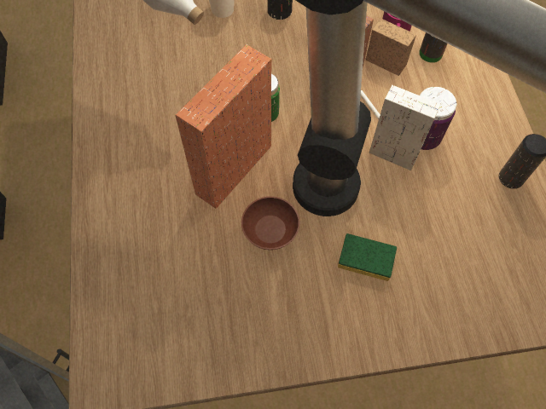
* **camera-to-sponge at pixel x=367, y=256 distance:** 1078mm.
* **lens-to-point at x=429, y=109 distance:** 1033mm.
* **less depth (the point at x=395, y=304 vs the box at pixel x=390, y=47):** The point at x=395, y=304.
